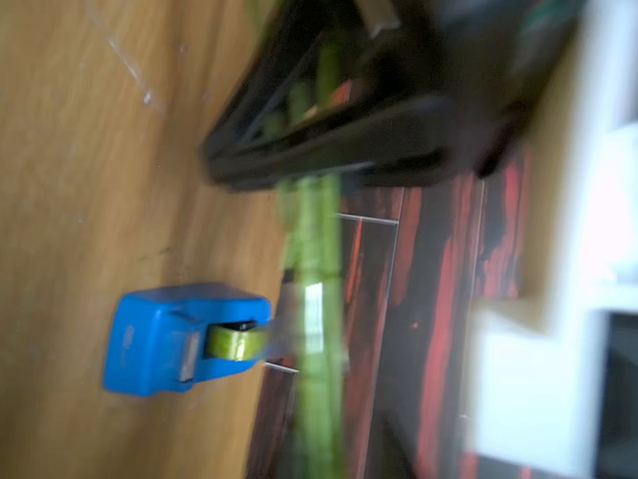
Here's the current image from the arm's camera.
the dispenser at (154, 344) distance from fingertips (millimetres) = 124
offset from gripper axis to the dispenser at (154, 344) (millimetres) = left 100 and down 29
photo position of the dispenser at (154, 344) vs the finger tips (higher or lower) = higher
